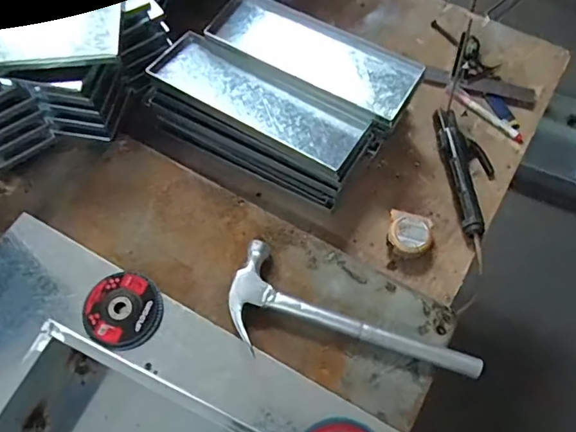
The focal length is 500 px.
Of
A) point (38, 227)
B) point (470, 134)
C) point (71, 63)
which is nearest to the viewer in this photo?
point (71, 63)

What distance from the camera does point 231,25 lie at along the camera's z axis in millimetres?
777

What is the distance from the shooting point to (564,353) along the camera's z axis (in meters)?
1.646

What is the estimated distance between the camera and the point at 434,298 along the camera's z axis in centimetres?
62.8

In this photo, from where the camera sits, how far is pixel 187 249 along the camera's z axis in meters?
0.664

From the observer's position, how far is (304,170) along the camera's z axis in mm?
649

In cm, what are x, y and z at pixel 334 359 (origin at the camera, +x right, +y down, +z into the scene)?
(5.7, 17.4, 60.8)

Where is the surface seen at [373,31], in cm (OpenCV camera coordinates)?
(14.7, -31.7, 85.6)

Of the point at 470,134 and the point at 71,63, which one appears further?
the point at 470,134

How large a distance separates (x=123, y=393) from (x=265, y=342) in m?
0.174

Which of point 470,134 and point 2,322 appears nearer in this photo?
point 2,322

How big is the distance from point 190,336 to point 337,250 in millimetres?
217

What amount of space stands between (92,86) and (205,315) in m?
0.332

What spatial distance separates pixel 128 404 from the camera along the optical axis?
579mm

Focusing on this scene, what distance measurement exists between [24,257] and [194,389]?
28.9 centimetres

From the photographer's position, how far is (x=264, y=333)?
2.008 feet

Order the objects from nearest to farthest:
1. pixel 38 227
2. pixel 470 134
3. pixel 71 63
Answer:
pixel 71 63, pixel 38 227, pixel 470 134

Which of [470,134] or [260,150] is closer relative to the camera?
[260,150]

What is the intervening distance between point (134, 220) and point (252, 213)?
0.160m

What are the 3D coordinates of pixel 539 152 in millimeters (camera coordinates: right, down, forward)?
(835, -213, 1662)

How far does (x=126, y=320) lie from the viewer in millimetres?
611

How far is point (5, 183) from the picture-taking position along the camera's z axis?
0.742 metres

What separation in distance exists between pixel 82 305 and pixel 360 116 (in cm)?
43.3
